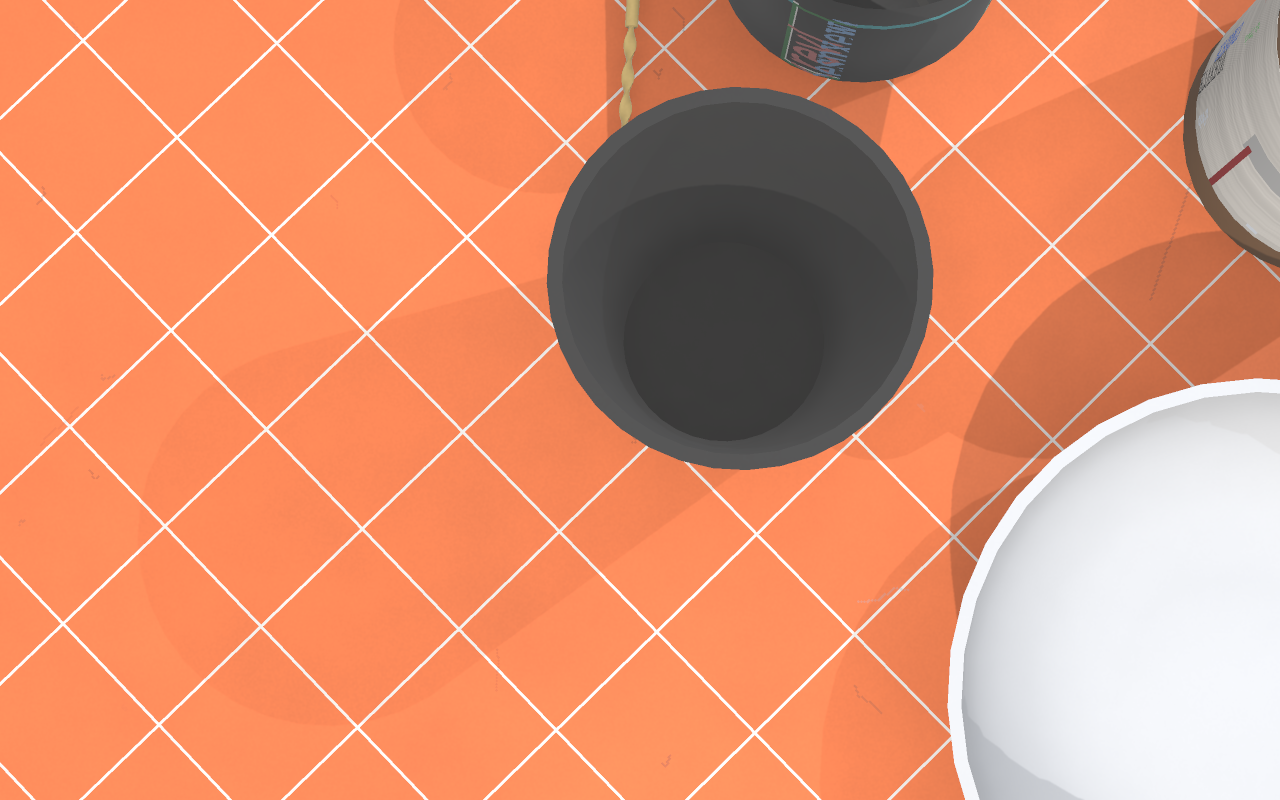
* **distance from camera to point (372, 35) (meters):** 0.65
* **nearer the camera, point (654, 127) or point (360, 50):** point (654, 127)
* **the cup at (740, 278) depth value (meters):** 0.64
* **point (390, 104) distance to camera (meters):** 0.64
